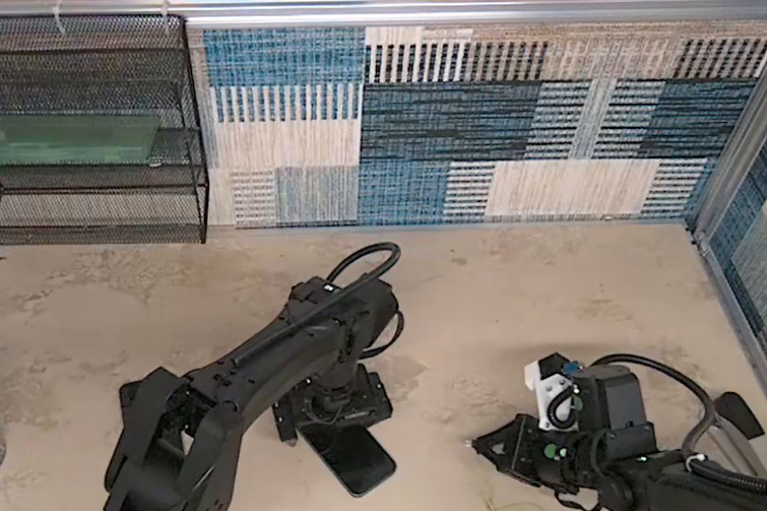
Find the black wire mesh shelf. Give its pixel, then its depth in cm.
(68, 126), 110.2 cm
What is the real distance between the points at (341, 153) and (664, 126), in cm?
47.9
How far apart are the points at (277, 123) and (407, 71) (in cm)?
20.0
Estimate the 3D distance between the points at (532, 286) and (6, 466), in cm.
78.4
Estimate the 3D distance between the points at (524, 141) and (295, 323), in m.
0.622
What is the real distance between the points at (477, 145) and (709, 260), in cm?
43.9
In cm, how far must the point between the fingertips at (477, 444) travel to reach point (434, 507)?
9.2
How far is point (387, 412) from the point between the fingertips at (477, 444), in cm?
11.5
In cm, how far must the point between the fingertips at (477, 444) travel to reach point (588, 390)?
20.5
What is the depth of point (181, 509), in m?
0.610
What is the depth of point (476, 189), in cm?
123.1
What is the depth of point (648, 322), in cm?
111.8
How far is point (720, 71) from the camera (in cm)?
106.4
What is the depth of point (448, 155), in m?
1.175
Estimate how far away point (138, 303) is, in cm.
114.7
